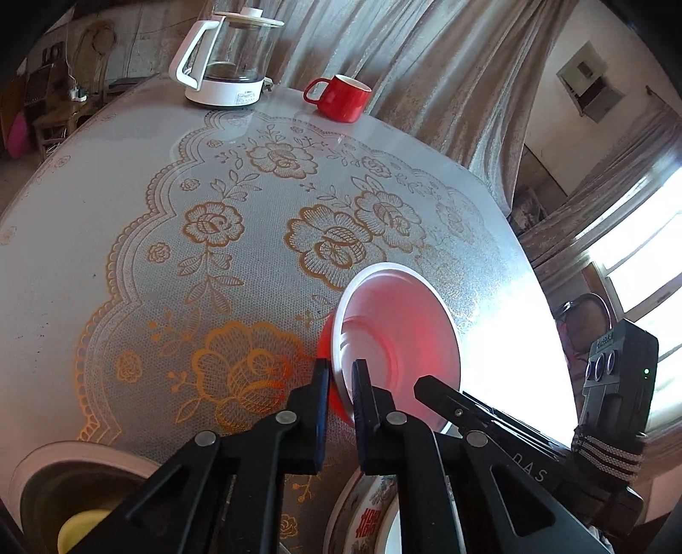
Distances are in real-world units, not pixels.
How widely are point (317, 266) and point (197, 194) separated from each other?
0.466ft

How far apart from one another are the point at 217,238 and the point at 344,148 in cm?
28.4

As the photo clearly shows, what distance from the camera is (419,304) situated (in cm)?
18.7

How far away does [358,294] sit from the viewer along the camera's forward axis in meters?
0.173

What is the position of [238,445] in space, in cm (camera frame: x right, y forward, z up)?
(-3.1, 6.8, -4.6)

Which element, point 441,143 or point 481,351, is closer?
point 481,351

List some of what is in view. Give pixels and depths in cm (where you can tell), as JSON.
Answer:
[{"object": "floral plate", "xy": [371, 516], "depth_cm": 11.4}, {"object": "red mug", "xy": [341, 98], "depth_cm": 38.8}, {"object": "lace-patterned tablecloth", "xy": [213, 239]}, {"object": "grey bowl", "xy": [26, 482]}]

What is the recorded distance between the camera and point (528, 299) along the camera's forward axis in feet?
1.425

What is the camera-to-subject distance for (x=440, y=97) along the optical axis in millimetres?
1150

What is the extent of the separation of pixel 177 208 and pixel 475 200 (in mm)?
615

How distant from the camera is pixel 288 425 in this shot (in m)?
0.074

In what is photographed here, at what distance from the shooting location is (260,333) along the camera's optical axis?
0.184 meters

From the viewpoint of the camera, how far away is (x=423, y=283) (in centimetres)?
17.7

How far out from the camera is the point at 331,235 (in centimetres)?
26.5

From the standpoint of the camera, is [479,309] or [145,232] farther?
[479,309]

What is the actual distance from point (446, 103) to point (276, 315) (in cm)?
170.5

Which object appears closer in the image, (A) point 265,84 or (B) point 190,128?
(B) point 190,128

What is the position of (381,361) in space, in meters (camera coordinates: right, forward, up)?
(0.033, 0.200, -0.050)
